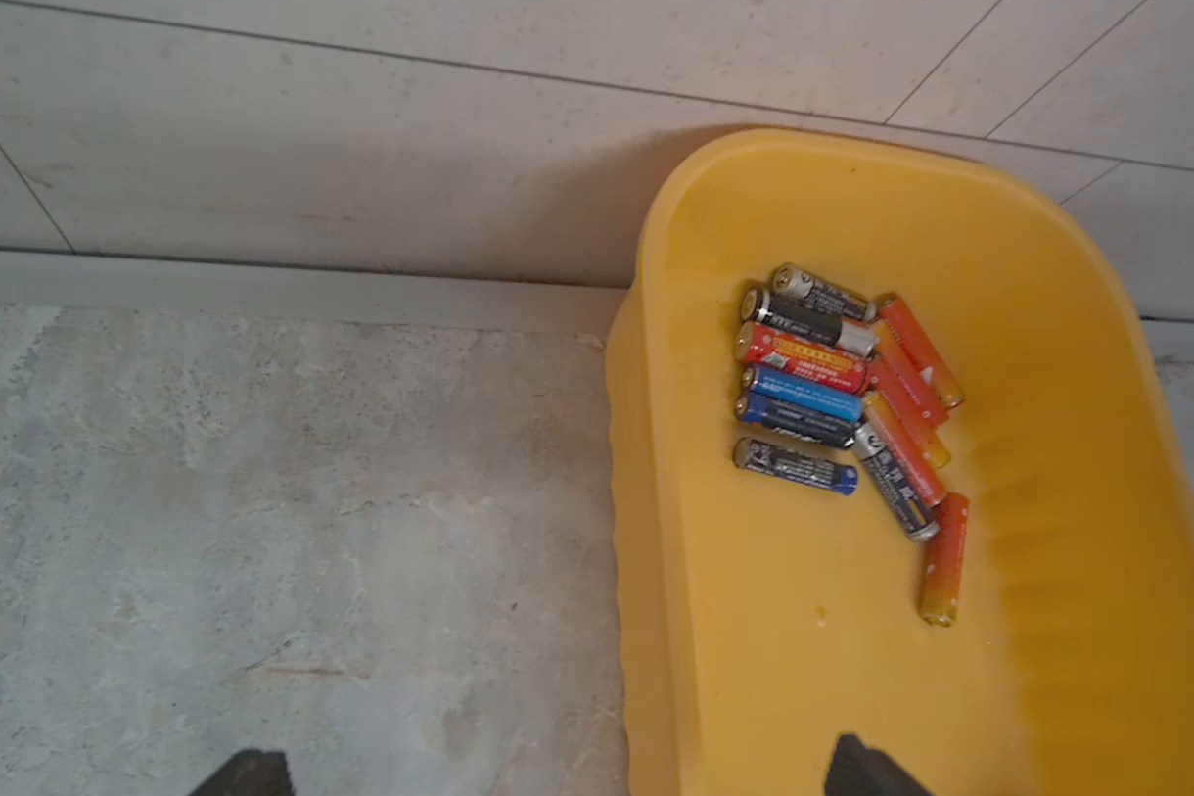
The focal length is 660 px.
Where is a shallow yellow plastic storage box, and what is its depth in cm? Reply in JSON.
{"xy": [1071, 716], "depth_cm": 21.7}
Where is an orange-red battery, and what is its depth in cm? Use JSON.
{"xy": [770, 349], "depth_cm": 22.3}
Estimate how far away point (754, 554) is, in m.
0.210
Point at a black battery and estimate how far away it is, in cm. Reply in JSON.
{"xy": [914, 515], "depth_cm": 22.4}
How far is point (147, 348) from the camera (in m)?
0.180
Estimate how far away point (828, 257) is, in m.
0.236
